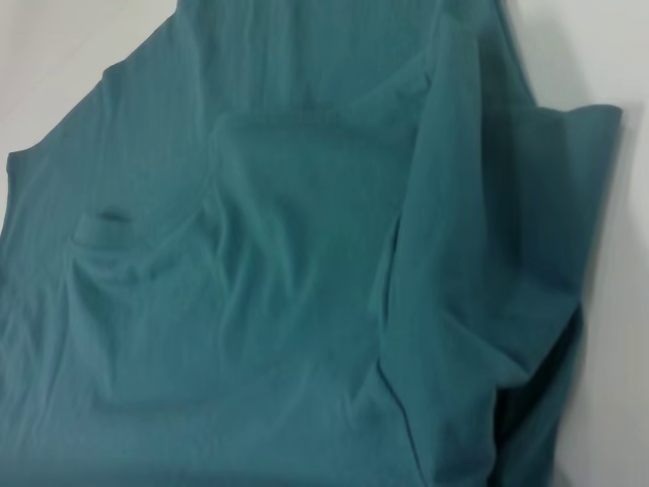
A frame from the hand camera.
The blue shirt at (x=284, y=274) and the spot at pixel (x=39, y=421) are 24.8 centimetres apart.
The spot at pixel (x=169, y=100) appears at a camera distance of 45.7 centimetres.
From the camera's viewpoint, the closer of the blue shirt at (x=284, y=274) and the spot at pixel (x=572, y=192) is the spot at pixel (x=572, y=192).
